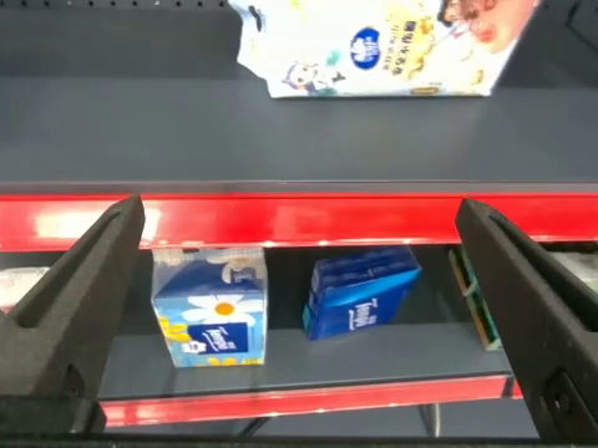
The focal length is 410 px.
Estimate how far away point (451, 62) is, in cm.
35.4
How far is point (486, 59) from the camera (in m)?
0.357
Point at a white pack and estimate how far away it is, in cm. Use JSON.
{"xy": [381, 50], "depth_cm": 33.6}
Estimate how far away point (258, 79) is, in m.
0.393
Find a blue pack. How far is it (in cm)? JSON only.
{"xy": [361, 293], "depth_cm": 58.4}
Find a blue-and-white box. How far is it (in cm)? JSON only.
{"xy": [209, 305], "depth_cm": 50.2}
